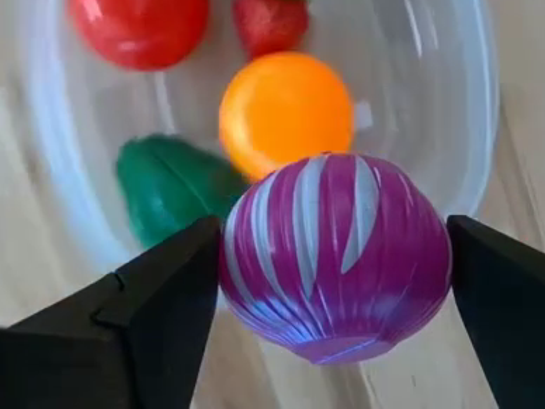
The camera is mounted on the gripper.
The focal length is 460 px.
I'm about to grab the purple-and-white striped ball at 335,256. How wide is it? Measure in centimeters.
4.5 centimeters
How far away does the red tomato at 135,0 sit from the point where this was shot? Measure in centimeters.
17.2 centimeters
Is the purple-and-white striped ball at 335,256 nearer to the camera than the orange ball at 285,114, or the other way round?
the purple-and-white striped ball
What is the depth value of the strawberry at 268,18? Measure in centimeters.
18.7 centimeters
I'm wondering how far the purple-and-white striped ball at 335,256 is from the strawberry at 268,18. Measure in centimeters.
12.9 centimeters
